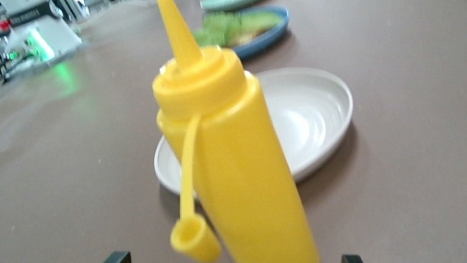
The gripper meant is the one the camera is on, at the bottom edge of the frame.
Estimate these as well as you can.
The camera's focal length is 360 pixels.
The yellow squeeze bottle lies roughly 4.4 centimeters from the fingertips.
